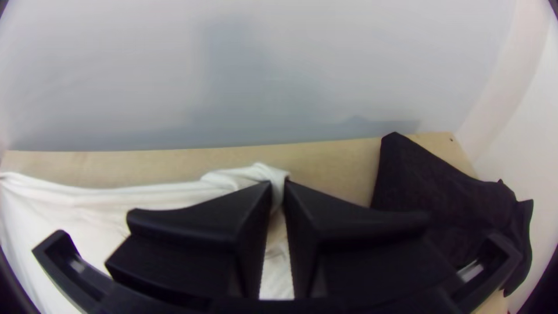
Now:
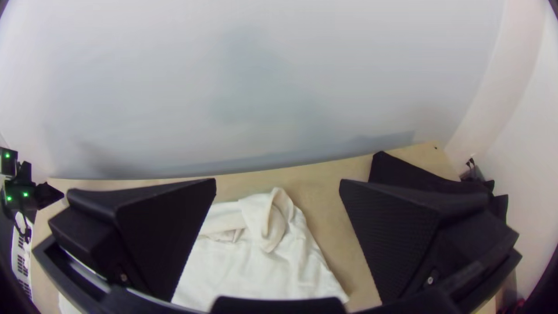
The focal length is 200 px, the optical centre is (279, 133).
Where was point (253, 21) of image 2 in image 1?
out of view
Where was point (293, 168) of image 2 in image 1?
[262, 148]
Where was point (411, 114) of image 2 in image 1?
[421, 97]
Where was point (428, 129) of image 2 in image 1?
[433, 122]
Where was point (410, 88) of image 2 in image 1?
[425, 59]
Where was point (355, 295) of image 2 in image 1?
out of view
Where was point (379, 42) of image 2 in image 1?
out of view
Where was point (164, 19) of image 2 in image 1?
out of view
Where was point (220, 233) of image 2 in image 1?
hidden
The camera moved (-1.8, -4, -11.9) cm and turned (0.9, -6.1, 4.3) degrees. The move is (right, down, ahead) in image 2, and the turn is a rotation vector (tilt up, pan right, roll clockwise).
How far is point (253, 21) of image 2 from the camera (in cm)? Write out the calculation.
Match in image 1: out of view, so can't triangulate
Depth by eye ≈ 21.7 cm
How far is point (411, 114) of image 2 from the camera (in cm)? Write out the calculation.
Match in image 1: (421, 97)
Lens distortion: too large to triangulate
Depth by eye ≈ 39.1 cm
